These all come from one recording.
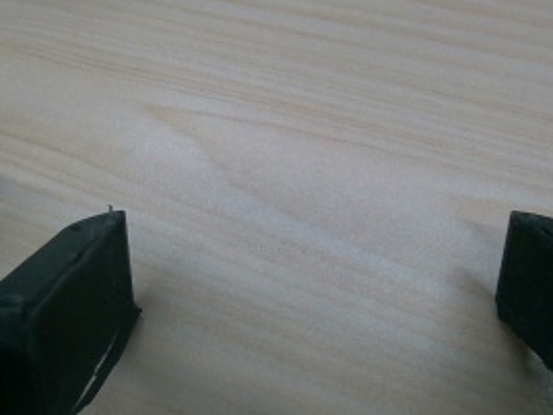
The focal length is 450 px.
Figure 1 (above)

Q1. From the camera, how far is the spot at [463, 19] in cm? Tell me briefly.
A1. 14.5 centimeters.

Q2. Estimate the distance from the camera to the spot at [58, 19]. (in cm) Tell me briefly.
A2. Estimated at 14.8 centimeters.

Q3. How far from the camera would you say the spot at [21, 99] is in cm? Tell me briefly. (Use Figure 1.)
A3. Close to 13.1 centimeters.

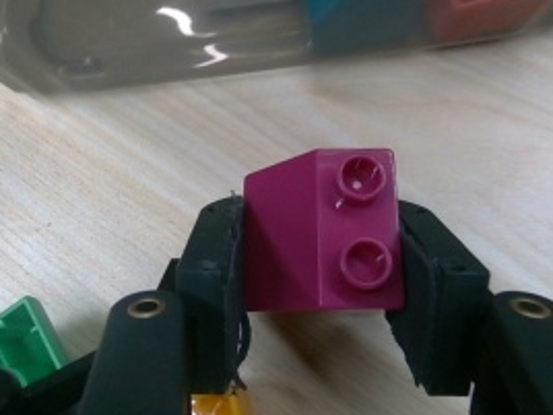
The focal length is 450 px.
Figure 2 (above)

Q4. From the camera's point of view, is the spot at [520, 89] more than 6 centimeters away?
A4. yes

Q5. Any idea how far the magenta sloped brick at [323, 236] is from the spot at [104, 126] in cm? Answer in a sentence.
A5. The distance is about 9.1 centimeters.

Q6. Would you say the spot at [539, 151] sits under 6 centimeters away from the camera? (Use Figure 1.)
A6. no

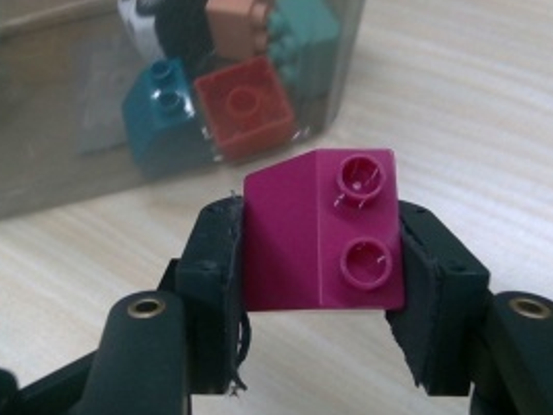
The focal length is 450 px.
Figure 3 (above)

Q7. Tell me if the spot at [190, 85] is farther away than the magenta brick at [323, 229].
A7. yes

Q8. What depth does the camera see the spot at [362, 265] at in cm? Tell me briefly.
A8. Maybe 8.3 centimeters.

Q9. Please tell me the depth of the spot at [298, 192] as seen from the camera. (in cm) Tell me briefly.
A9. Around 8.9 centimeters.

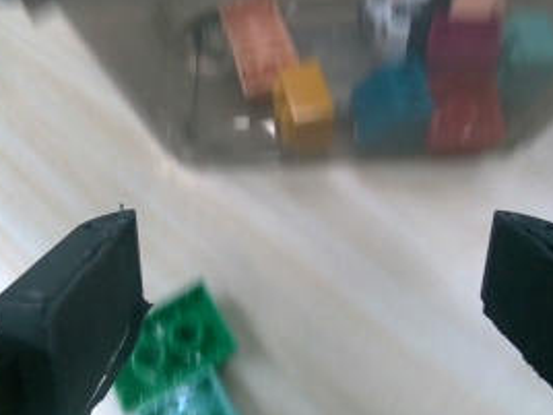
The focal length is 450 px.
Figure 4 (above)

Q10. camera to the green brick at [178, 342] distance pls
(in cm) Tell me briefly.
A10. About 17.7 centimeters from the camera.

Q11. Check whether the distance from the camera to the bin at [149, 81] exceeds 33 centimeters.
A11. no

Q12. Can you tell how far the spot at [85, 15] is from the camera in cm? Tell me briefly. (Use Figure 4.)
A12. 13.6 centimeters, roughly.

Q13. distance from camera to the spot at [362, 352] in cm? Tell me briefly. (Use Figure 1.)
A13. Roughly 9.6 centimeters from the viewpoint.

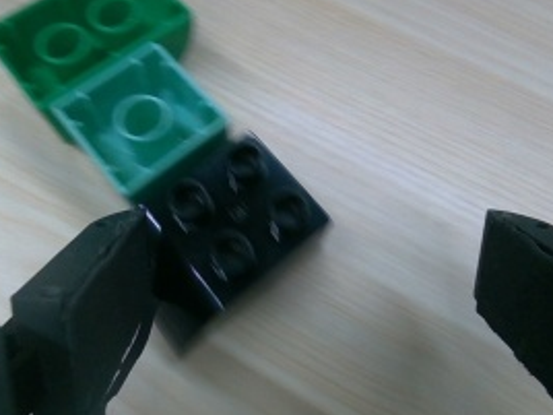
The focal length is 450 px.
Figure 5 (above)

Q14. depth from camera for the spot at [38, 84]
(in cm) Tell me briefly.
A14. 11.6 centimeters.

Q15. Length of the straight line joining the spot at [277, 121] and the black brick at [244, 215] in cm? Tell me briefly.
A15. Just about 3.8 centimeters.

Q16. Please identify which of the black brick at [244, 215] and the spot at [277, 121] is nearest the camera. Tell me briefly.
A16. Going with the black brick at [244, 215].

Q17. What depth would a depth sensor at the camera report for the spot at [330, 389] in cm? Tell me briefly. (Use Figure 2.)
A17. Depth: 11.4 centimeters.

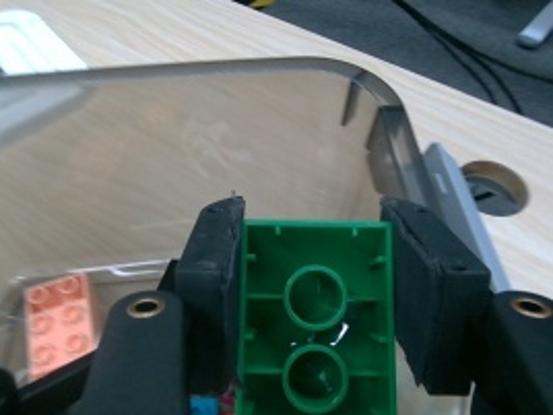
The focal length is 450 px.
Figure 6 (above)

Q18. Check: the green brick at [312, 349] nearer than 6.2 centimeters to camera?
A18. no

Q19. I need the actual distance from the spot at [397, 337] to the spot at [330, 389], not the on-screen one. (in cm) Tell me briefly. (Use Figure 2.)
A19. ~3.5 centimeters

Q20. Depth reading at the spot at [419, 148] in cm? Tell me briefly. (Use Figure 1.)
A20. About 12.1 centimeters from the camera.

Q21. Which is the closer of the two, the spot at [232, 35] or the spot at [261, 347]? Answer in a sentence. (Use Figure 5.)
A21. The spot at [261, 347] is the nearer one.

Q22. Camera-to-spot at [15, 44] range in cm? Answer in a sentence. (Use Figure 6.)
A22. The spot at [15, 44] sits about 40.8 centimeters away.

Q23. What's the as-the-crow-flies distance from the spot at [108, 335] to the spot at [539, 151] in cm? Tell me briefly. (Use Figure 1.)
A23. Just about 11.5 centimeters.

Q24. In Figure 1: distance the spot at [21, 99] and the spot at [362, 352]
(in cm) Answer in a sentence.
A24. It comes to 11.8 centimeters.

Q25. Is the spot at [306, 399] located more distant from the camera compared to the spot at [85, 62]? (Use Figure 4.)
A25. no

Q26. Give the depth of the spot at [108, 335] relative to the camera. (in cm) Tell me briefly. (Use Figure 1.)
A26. Maybe 7.7 centimeters.

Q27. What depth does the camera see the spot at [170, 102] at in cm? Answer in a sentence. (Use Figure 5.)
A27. It's 12.0 centimeters away.

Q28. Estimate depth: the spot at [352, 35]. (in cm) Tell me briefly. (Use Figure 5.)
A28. Roughly 15.1 centimeters from the viewpoint.

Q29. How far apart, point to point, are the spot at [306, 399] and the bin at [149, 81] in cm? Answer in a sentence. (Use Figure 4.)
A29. They're about 14.0 centimeters apart.

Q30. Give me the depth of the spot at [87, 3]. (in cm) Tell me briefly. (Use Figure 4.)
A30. Close to 13.0 centimeters.

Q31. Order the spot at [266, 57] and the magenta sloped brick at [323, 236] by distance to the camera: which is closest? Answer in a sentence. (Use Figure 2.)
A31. The magenta sloped brick at [323, 236] is closest.

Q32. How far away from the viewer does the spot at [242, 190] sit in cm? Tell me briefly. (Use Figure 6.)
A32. Somewhere near 23.9 centimeters.

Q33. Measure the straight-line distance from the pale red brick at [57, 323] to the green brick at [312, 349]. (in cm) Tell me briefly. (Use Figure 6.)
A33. Best guess: 19.5 centimeters.

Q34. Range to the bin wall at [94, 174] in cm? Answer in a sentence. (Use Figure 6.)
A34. That's 22.4 centimeters.

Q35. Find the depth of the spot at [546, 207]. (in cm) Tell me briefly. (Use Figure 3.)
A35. Approximately 17.9 centimeters.

